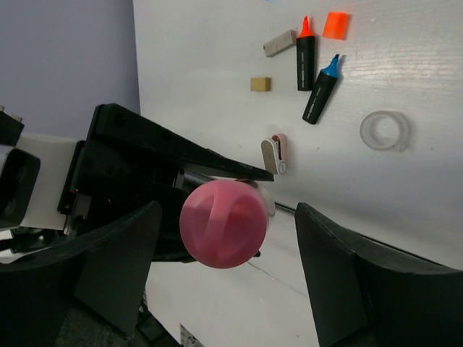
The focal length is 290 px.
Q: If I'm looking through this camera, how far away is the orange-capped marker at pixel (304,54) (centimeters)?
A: 39.6cm
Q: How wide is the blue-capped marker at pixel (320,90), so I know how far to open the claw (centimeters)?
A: 2.6cm
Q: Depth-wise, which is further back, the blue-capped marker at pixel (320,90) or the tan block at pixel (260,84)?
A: the tan block
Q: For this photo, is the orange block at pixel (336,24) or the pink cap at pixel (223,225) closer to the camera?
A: the pink cap
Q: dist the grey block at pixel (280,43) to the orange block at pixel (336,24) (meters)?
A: 0.090m
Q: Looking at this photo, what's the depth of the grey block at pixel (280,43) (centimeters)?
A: 42.5cm
